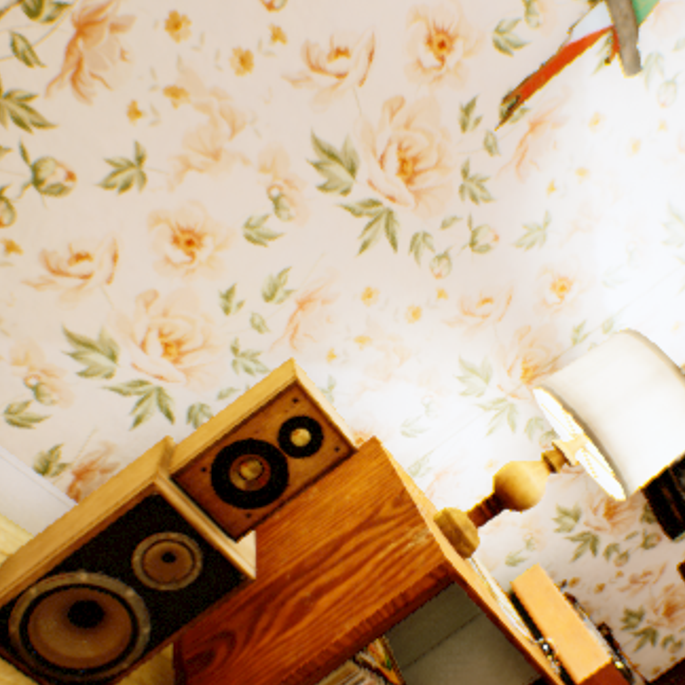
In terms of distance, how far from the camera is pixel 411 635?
2233 millimetres

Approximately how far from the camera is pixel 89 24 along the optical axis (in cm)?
165

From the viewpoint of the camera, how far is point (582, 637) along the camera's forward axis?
2.10 meters

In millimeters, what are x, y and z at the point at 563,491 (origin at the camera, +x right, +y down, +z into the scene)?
(858, 582, 2495)

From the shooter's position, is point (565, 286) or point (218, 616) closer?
point (218, 616)

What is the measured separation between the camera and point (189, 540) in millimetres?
1600

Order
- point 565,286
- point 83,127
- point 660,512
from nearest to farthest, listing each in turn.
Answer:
point 83,127, point 565,286, point 660,512

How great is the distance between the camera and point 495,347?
219 cm

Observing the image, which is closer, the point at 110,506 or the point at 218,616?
the point at 110,506

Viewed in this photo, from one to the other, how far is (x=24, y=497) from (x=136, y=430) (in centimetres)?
37

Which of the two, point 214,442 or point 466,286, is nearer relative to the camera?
point 214,442

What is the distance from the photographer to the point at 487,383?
2.23 metres

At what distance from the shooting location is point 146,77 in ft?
5.61

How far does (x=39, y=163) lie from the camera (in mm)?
1721

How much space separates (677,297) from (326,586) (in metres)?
1.55

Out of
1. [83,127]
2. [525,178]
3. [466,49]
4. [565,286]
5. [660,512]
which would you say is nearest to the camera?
[83,127]

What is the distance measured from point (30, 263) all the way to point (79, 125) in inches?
13.9

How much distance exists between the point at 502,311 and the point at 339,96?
80 cm

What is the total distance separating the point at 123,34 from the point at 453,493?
65.5 inches

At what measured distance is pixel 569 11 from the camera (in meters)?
1.88

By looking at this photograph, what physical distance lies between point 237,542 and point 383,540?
38 centimetres

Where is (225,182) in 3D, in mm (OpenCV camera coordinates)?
(-289, -390, 1829)

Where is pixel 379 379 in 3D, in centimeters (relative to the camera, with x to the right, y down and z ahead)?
(12, 13, 213)
